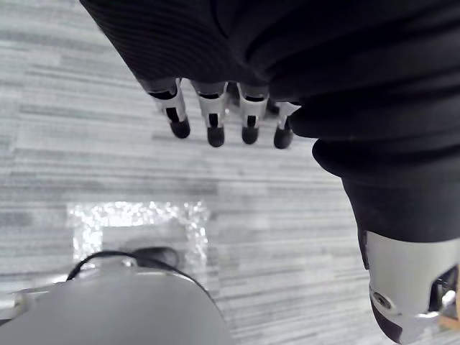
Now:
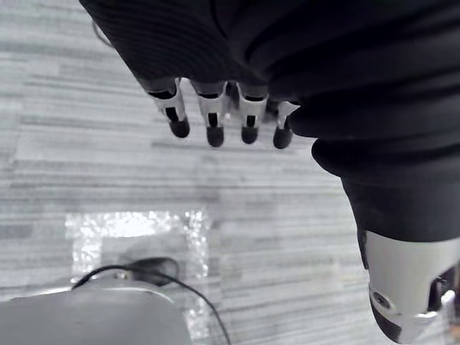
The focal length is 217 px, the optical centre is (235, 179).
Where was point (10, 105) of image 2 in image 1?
[10, 94]
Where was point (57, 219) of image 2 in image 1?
[57, 208]
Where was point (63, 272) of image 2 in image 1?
[64, 260]
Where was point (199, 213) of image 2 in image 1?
[198, 204]
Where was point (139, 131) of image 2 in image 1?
[139, 123]
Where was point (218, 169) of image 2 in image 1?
[216, 163]
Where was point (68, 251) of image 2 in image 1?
[69, 239]
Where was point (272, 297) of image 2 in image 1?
[267, 286]
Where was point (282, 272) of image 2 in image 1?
[277, 263]
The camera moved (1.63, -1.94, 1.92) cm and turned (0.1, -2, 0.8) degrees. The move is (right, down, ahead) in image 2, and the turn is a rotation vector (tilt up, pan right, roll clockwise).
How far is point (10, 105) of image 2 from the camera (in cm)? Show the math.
Match in image 1: (10, 94)
Lens distortion: small
With the camera's turn undone = (10, 94) rotated by (-0.1, 2, -0.8) degrees = (24, 100)
Shift in x = 24 - 10 = 14 px
Pixels from centre = 24 - 235 = -211 px
Depth = (focal length * move right - pixels from centre * move ahead) / shift = (217 * 1.63 - (-211) * 1.92) / 14 = (353.71 - (-405.12)) / 14 = 758.83 / 14 = 54.2 cm
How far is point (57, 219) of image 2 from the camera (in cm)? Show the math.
Match in image 1: (57, 208)
Lens distortion: small
With the camera's turn undone = (57, 208) rotated by (-0.1, 2, -0.8) degrees = (70, 210)
Shift in x = 70 - 57 = 13 px
Pixels from centre = 70 - 235 = -165 px
Depth = (focal length * move right - pixels from centre * move ahead) / shift = (217 * 1.63 - (-165) * 1.92) / 13 = (353.71 - (-316.8)) / 13 = 670.51 / 13 = 51.6 cm
